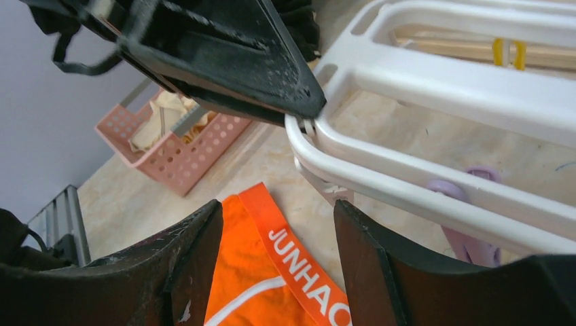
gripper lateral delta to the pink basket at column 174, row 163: 14.1 cm left
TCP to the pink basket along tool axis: 16.5 cm
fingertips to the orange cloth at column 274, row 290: 11.9 cm
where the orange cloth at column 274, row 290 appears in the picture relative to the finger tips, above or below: below
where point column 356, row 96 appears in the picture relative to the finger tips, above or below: above
